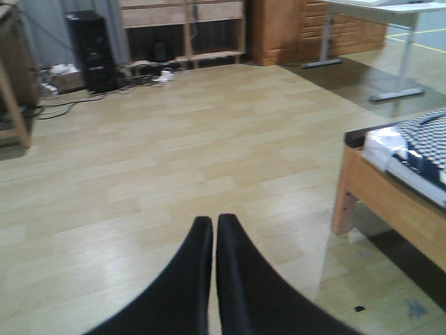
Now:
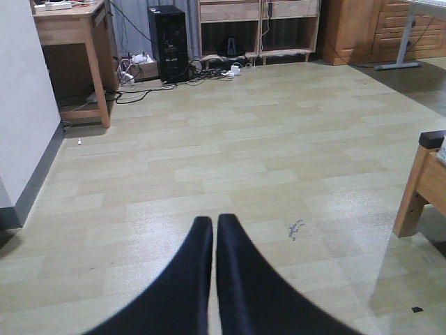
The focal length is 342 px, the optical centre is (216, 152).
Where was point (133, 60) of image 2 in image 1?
[53, 70]
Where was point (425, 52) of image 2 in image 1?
[345, 49]
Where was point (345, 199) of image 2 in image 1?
[284, 201]
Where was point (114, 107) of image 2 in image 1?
[35, 124]
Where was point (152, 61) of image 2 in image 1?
[75, 70]
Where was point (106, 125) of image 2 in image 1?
[25, 145]
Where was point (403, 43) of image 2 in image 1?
[324, 41]
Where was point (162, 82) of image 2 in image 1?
[89, 92]
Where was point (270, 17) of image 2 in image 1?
[197, 20]
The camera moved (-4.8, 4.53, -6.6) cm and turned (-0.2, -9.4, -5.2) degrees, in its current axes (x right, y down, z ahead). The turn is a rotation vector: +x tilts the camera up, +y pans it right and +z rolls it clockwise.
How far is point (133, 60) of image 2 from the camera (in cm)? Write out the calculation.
Same point in image 1: (53, 70)
Lens distortion: small
Corrected for the turn = (53, 70) rotated by (0.2, 9.4, 5.2) degrees = (125, 62)
Disparity in x = 125 − 133 = -8 px, too small to triangulate
Depth by eye ≈ 315.0 cm
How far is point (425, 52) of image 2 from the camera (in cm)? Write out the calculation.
Same point in image 1: (345, 49)
Lens distortion: small
Corrected for the turn = (345, 49) rotated by (0.2, 9.4, 5.2) degrees = (424, 55)
Disparity in y = 55 − 52 = 3 px, too small to triangulate
Depth by eye ≈ 345.7 cm
